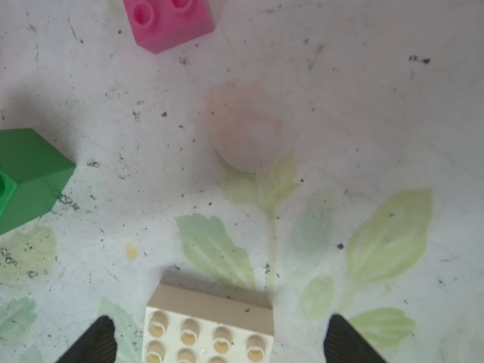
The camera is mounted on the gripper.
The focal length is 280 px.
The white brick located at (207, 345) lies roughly 55 millimetres from the fingertips.
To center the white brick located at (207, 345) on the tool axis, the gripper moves 7 millimetres to the left and 48 millimetres down.
